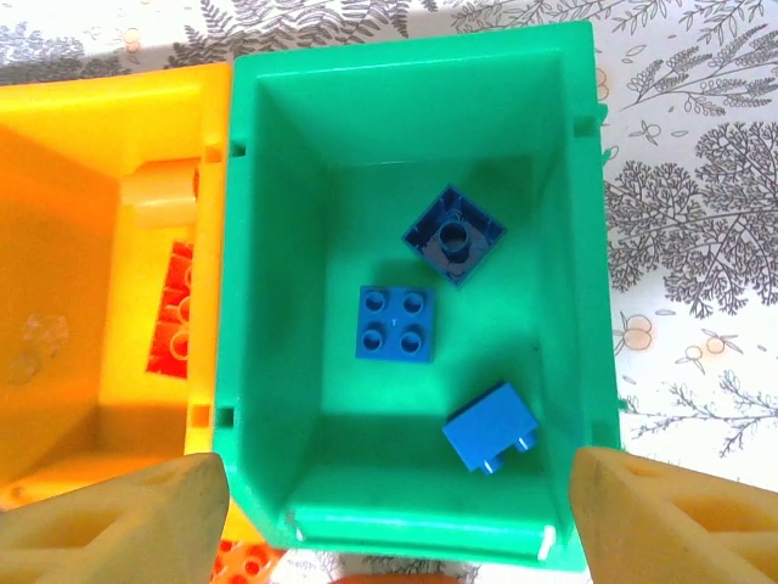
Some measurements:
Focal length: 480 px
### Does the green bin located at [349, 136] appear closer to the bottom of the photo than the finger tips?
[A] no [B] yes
A

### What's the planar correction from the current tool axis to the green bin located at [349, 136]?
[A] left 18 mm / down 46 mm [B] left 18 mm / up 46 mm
B

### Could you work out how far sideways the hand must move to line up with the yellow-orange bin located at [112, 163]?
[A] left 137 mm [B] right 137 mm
A

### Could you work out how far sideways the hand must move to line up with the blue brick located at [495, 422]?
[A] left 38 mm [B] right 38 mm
B

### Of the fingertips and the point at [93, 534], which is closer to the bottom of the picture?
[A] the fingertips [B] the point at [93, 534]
B

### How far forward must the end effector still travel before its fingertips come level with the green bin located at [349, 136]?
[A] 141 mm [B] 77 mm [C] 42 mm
A

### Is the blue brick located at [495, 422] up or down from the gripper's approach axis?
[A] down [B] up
A

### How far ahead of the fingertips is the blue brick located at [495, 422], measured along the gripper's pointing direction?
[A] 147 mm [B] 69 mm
B

